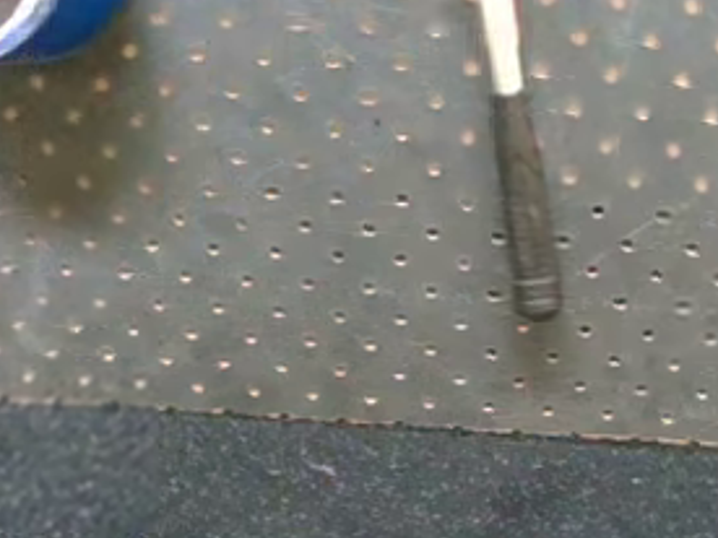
[request] I want to know how far the point at (x=22, y=367) is from the camera. Answer in inches.
[reply] Roughly 15.9 inches.
[request] How far from the point at (x=222, y=74) is the hammer at (x=505, y=89)? Answer in inches.
[reply] Roughly 4.2 inches.
[request] What depth would a depth sensor at the camera report for the point at (x=438, y=375)? Answer in inches.
[reply] Roughly 14.2 inches.
[request] Estimate the distance from the camera to the hammer at (x=505, y=89). Answer in inches.
[reply] Roughly 12.3 inches.
